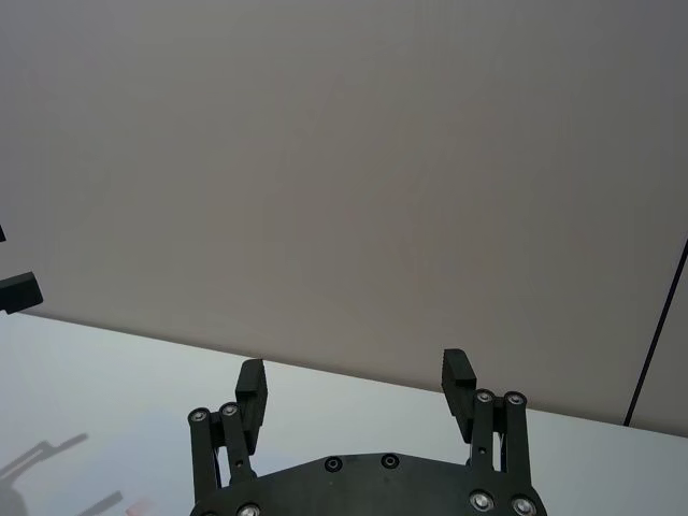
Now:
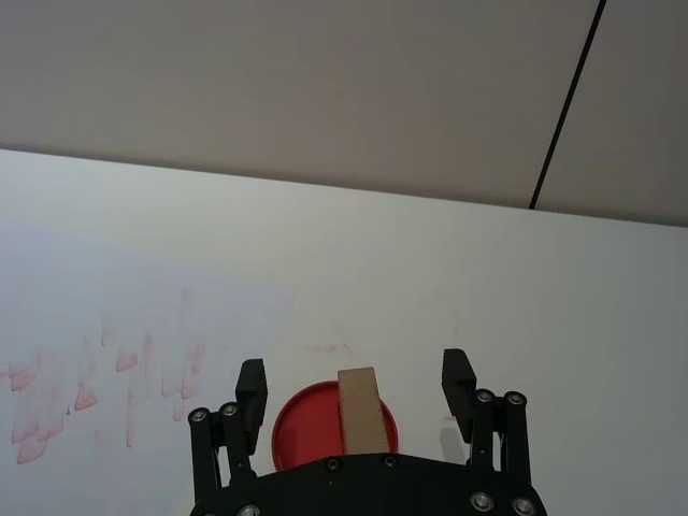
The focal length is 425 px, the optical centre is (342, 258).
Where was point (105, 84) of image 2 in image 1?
[254, 297]
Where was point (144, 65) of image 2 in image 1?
[292, 287]
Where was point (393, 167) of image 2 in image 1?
[497, 381]
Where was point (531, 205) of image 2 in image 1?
[625, 422]
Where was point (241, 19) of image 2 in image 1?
[382, 266]
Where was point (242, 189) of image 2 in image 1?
[361, 392]
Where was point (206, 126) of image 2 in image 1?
[333, 335]
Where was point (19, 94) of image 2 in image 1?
[179, 297]
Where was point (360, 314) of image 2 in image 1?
out of view
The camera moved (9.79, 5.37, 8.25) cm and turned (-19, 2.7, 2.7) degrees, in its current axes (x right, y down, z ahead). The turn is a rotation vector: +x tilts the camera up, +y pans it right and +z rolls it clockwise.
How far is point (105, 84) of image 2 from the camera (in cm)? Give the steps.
In image 1: (254, 297)
Lens distortion: small
Corrected for the turn = (254, 297) rotated by (19, -2.7, -2.7) degrees = (229, 158)
Shift in x = 229 − 105 = 124 px
Pixels from centre = 229 − 342 = -113 px
Depth = (focal length × move right − pixels from centre × move ahead) ÷ shift = (425 × 9.79 − (-113) × 8.25) ÷ 124 = (4160.75 − (-932.25)) ÷ 124 = 5093 ÷ 124 = 41.1 cm
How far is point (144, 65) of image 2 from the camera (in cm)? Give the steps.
In image 1: (292, 287)
Lens distortion: small
Corrected for the turn = (292, 287) rotated by (19, -2.7, -2.7) degrees = (267, 146)
Shift in x = 267 − 144 = 123 px
Pixels from centre = 267 − 342 = -75 px
Depth = (focal length × move right − pixels from centre × move ahead) ÷ shift = (425 × 9.79 − (-75) × 8.25) ÷ 123 = (4160.75 − (-618.75)) ÷ 123 = 4779.5 ÷ 123 = 38.9 cm
